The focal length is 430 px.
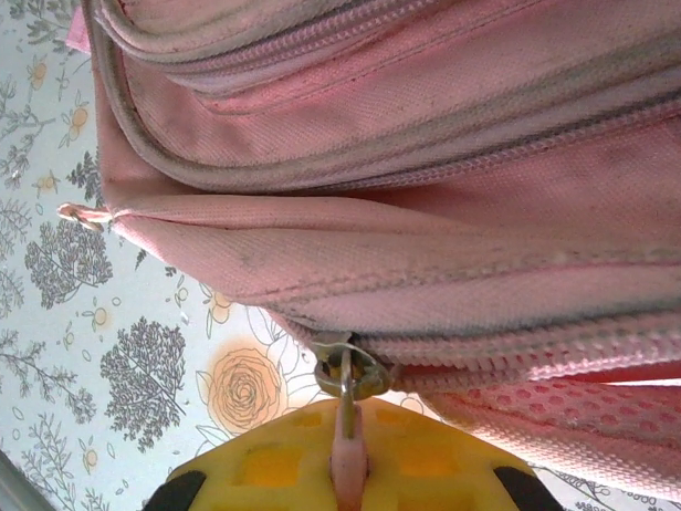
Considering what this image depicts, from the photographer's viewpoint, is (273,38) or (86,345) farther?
(86,345)

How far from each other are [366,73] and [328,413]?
0.07 m

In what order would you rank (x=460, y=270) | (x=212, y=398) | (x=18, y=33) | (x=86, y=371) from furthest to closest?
(x=18, y=33)
(x=86, y=371)
(x=212, y=398)
(x=460, y=270)

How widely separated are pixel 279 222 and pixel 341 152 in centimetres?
2.1

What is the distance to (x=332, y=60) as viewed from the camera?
9.5 cm

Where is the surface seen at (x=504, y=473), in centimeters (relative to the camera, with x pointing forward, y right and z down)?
(6.1, 2.4, 3.1)

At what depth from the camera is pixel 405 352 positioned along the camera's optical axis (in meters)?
0.08

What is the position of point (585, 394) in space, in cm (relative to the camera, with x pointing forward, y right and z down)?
(8.6, 5.0, 2.8)

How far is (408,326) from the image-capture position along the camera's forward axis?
0.08 meters

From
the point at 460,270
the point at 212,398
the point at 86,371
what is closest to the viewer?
the point at 460,270

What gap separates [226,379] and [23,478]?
14.9cm

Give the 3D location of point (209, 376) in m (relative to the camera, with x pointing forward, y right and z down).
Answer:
(0.197, -0.060, 0.055)

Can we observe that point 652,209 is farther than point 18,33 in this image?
No

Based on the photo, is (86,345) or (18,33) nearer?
(86,345)

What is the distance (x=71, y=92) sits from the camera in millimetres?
264

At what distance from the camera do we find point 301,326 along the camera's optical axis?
86 millimetres

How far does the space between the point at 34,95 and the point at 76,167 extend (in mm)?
72

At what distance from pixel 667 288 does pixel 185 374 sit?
0.629 feet

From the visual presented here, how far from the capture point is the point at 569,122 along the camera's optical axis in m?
0.08

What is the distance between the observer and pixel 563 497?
0.453 ft

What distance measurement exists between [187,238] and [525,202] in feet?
0.23

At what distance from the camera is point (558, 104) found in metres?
0.08

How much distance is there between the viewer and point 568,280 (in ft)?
0.23
